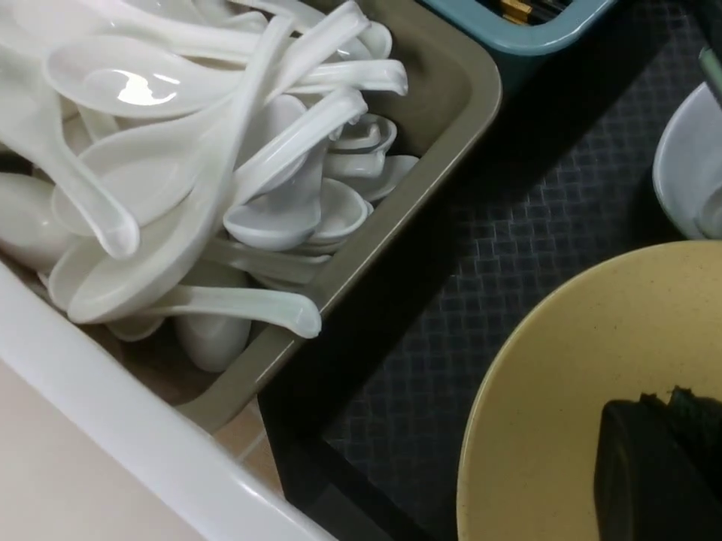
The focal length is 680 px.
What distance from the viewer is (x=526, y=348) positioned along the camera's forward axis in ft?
0.887

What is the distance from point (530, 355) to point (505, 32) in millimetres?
159

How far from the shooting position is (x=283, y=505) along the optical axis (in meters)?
0.194

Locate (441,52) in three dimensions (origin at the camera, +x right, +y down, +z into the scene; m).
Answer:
(0.038, -0.104, 0.325)

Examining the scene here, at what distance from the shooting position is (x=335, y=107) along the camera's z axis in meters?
0.299

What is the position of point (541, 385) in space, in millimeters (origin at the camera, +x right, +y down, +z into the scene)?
(76, 49, 281)

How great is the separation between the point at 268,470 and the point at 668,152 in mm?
268

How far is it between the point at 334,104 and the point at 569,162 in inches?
6.53

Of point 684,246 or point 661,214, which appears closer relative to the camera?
point 684,246

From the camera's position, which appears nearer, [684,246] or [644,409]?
[644,409]

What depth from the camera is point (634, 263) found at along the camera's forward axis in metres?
0.287

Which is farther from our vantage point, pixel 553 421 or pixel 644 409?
pixel 553 421

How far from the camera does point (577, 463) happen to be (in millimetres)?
302

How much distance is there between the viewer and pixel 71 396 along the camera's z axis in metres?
0.209

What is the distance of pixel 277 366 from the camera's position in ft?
0.857

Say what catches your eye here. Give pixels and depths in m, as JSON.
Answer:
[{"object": "yellow bowl", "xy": [635, 339], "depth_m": 0.300}]

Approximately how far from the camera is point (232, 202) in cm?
30.8

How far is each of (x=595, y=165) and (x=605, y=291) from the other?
133 mm
